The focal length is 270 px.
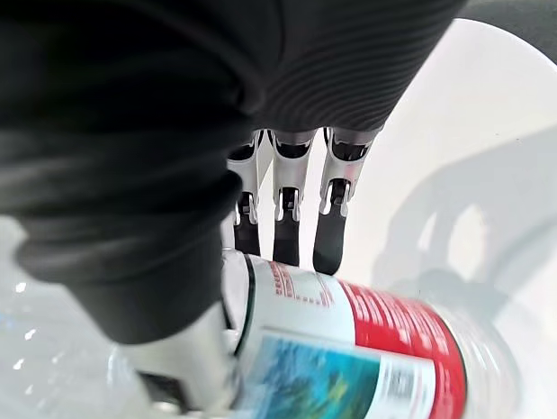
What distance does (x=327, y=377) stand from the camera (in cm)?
9.2

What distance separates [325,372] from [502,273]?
4.34 inches

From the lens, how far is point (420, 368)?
108mm

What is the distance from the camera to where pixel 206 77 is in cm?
4.6

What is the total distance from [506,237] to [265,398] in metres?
0.140

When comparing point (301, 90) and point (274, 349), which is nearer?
point (301, 90)

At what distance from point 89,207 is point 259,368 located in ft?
0.234

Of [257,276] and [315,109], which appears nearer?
[315,109]

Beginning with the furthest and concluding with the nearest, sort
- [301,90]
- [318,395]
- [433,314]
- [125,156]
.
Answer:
[433,314] → [318,395] → [301,90] → [125,156]

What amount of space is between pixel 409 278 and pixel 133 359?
18.1cm

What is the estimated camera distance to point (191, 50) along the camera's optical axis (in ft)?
0.138

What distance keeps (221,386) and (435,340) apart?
3.80 inches

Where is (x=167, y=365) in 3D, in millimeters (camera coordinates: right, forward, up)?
(-28, 66, -39)

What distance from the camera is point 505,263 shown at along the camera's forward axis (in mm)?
140

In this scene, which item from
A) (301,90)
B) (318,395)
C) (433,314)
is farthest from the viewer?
(433,314)

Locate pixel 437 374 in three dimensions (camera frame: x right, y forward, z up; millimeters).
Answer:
(66, 113, -69)

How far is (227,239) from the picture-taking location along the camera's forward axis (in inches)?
5.42

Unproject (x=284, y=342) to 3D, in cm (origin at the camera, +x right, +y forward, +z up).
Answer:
(0.2, 9.2, -4.6)

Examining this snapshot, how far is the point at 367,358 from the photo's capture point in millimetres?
99

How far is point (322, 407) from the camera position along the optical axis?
0.088 meters

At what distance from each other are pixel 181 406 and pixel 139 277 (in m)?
0.046

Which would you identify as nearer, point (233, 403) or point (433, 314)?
point (233, 403)

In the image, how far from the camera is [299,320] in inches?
3.84
